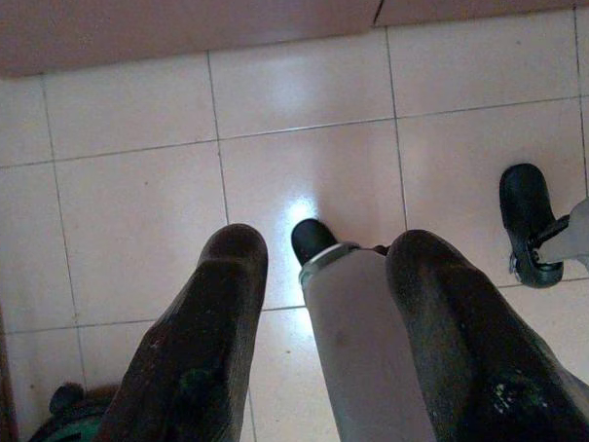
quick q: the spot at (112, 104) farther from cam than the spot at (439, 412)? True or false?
True
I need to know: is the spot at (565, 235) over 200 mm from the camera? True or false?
True
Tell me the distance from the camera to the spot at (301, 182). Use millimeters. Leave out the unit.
650
